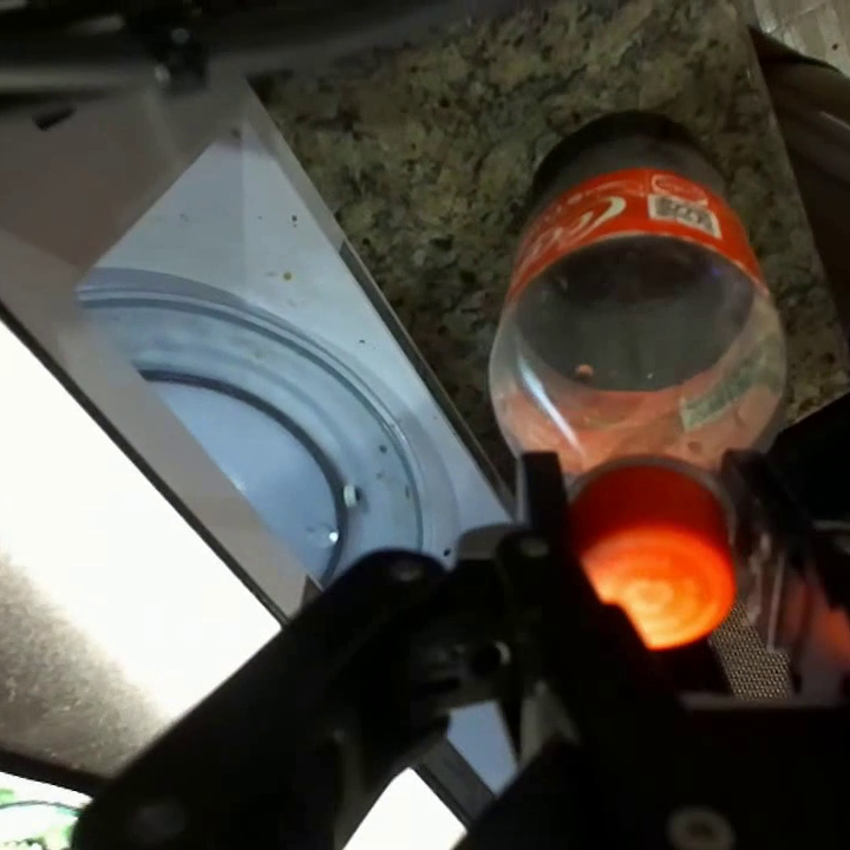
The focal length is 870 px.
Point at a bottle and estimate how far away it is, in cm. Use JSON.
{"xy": [640, 334], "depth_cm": 19.5}
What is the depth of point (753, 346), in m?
0.192
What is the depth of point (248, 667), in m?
0.100
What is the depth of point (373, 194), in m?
0.437
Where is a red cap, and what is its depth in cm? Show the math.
Location: (651, 535)
Opposite edges: (632, 464), (677, 645)
Size in the image = sqrt((677 - 632)^2 + (645 - 464)^2) = 187 px
True size: about 3.4 cm
Distance = focal length * true size / size in the image = 870 * 3.4 / 187 = 15.8 cm
